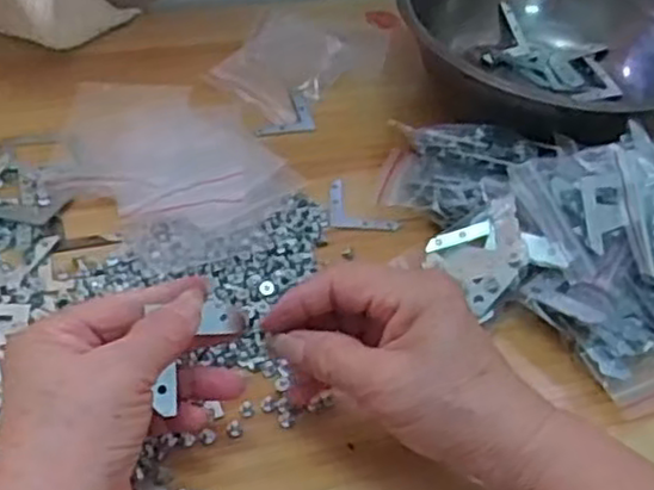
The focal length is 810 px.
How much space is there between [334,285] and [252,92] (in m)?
0.27

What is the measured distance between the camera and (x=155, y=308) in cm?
33.2

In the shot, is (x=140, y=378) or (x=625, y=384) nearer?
(x=140, y=378)

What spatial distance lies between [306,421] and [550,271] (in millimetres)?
157

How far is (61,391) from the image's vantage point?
10.85 inches

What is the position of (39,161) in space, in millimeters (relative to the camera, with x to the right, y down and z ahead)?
(-170, -48, 491)

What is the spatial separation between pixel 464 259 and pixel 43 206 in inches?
9.38

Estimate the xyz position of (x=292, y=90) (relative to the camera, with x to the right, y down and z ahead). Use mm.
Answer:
(-23, -104, 568)

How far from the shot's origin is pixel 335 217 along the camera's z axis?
1.580 feet

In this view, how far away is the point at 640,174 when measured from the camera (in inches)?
16.70

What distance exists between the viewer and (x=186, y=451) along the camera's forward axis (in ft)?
1.19

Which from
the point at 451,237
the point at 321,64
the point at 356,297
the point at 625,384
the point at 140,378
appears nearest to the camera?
the point at 140,378

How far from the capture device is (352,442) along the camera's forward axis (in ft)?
1.22

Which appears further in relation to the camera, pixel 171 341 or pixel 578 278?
pixel 578 278

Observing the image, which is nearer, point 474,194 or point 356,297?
point 356,297

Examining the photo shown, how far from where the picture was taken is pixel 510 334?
458 mm

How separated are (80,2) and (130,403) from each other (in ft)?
1.34

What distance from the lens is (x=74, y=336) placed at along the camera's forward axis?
12.04 inches

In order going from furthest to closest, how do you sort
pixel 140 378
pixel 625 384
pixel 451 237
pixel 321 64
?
1. pixel 321 64
2. pixel 451 237
3. pixel 625 384
4. pixel 140 378

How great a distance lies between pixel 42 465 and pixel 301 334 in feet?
0.38

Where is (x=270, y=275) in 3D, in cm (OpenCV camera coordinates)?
(-3.0, 1.7, 43.6)

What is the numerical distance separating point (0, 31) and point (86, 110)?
12.4cm

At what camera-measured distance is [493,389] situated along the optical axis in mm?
308
